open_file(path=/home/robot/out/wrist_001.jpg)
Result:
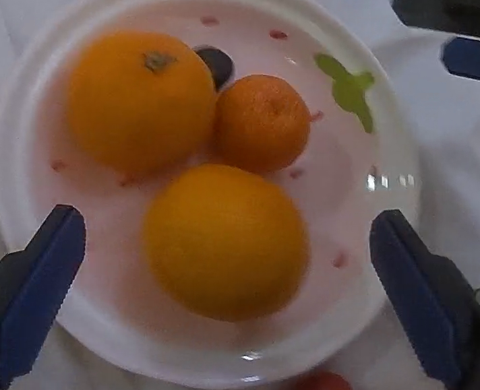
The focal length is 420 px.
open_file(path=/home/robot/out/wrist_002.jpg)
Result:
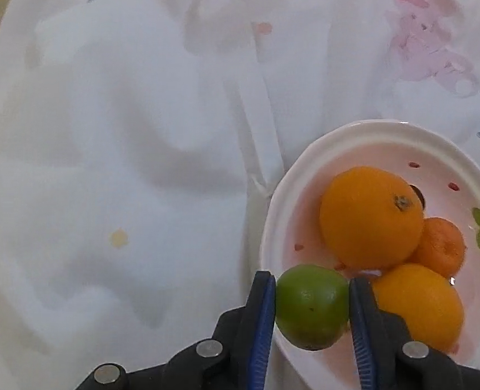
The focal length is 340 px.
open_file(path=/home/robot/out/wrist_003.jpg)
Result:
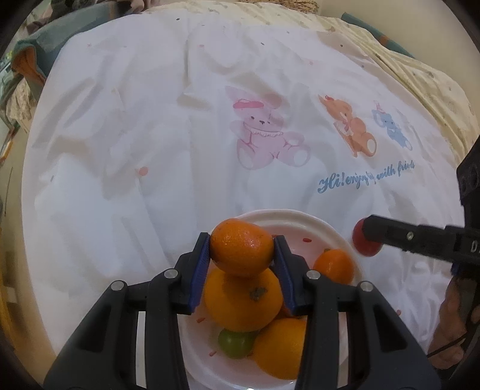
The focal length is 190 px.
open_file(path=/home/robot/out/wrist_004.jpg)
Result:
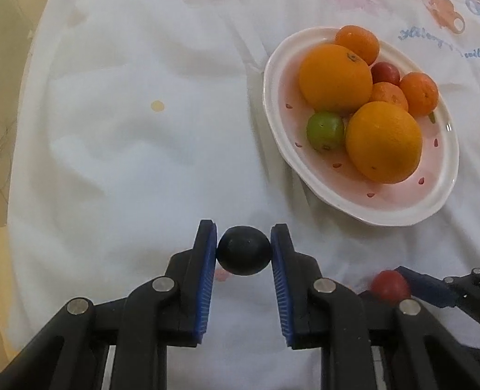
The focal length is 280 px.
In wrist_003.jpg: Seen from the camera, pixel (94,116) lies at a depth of 18cm.
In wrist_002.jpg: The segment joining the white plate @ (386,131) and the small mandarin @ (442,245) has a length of 9cm.
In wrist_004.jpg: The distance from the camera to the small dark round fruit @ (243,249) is 11cm.
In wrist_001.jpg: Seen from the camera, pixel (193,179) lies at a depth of 14cm.
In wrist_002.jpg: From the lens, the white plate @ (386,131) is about 21cm away.
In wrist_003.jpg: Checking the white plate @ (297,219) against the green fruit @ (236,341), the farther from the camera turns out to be the white plate.
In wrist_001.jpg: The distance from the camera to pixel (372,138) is 21cm.
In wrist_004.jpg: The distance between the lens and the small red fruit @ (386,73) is 22cm.
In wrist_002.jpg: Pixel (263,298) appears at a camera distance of 10cm.
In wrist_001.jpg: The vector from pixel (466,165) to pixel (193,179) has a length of 17cm.
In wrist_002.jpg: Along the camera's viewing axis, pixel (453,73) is 25cm out.
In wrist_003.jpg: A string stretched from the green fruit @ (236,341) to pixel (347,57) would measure 78cm.
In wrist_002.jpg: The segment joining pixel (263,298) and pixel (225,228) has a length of 9cm.
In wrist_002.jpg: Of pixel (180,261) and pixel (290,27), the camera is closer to pixel (180,261).
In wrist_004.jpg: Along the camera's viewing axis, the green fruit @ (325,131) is 20cm out.
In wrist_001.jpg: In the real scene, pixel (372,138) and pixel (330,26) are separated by 6cm, point to point.
